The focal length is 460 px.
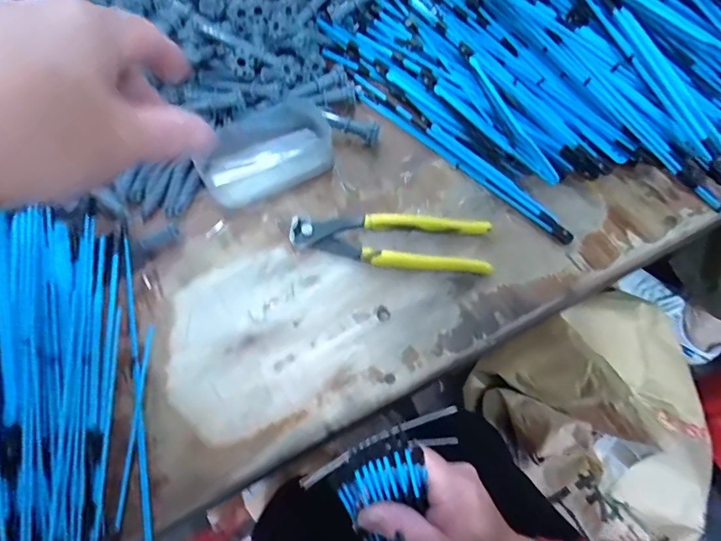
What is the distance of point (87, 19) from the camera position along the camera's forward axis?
0.158m

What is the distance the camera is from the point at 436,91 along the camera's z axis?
44.3cm

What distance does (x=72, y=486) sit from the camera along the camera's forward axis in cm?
27.0

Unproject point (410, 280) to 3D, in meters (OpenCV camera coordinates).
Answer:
(0.041, 0.008, 0.377)

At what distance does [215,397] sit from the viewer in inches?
13.18

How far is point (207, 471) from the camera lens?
0.311 metres

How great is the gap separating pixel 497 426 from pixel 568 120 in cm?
48.0

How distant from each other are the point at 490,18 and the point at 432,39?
0.058 metres

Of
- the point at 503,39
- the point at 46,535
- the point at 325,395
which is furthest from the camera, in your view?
the point at 503,39

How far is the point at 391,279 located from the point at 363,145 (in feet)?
0.463

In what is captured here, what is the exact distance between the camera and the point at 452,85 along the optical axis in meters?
0.434

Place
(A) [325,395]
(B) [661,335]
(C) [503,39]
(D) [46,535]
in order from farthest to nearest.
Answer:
(B) [661,335]
(C) [503,39]
(A) [325,395]
(D) [46,535]

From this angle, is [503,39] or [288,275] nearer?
[288,275]

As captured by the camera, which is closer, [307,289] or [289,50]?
[307,289]

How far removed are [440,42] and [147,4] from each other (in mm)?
287

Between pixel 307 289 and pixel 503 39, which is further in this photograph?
pixel 503 39

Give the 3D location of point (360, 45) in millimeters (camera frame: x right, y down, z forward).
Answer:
(0, -234, 478)

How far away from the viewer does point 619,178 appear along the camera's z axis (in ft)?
1.358

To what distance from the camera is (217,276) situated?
0.383 metres

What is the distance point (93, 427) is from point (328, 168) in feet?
0.906

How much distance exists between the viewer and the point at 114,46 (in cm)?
16.7

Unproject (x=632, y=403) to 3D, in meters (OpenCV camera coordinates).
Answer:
(0.348, 0.169, 0.586)

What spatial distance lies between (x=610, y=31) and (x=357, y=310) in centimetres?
31.2
